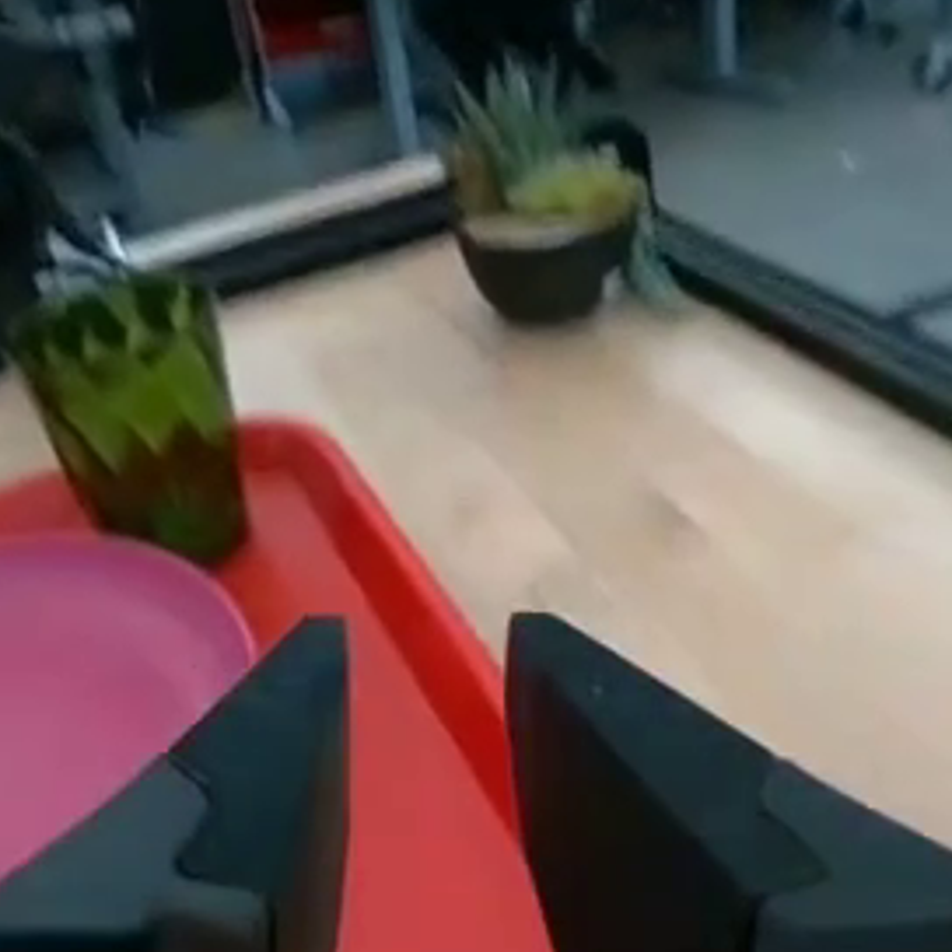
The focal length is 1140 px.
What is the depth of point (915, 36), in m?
3.754
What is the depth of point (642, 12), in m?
3.941
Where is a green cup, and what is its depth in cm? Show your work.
Position in the image: (117, 348)
Edges: (52, 441), (231, 410)
Span in pixels = √((231 - 52)² + (441 - 410)²) = 182 px
Real span ≈ 7.3 cm
Depth = focal length × real span / span in pixels = 1140 × 7.3 / 182 = 45.7 cm
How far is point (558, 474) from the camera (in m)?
0.501
